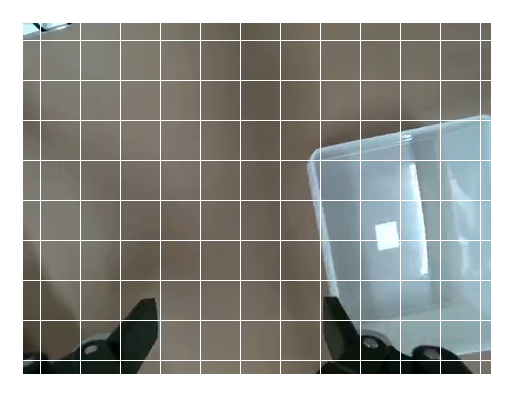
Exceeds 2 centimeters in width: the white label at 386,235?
yep
